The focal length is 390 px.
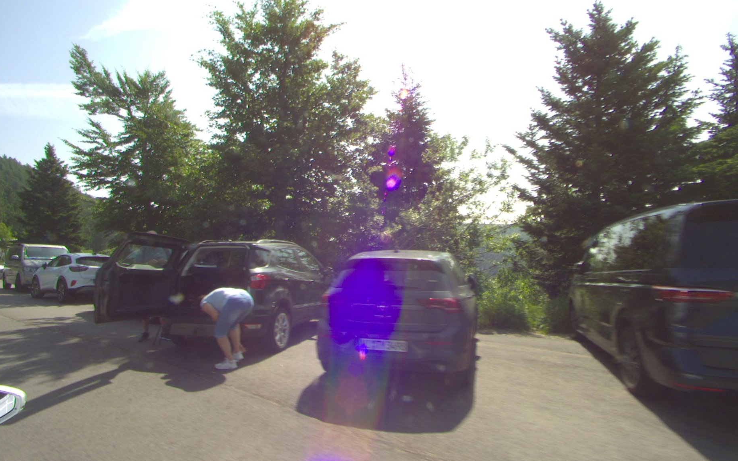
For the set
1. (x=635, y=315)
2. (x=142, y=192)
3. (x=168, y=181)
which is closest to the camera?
(x=635, y=315)

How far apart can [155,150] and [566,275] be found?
54.1 feet

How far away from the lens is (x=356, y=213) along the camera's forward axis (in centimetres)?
1517

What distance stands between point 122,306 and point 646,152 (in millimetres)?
10440

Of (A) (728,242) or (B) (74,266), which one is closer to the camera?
(A) (728,242)

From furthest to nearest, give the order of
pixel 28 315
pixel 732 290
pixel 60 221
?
pixel 60 221 → pixel 28 315 → pixel 732 290

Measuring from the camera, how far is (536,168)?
1197 centimetres

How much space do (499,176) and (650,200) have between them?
3.72m

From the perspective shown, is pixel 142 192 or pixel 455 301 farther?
pixel 142 192

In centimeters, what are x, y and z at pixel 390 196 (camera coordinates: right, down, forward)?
(79, -121, 1445)

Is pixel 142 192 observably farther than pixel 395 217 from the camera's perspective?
Yes

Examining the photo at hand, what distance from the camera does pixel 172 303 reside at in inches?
221

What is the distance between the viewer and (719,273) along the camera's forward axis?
10.1 ft

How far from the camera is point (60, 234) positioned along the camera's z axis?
37058mm

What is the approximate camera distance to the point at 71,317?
886 centimetres

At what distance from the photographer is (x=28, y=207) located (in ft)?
125

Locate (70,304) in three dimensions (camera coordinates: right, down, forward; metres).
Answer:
(-8.76, 2.09, 11.61)

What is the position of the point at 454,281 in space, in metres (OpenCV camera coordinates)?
(0.93, 0.54, 4.24)

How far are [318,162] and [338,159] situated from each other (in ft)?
3.79

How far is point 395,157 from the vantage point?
16.6 metres

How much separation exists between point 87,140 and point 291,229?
1127cm

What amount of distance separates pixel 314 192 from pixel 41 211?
38176mm

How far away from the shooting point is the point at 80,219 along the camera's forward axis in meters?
39.2
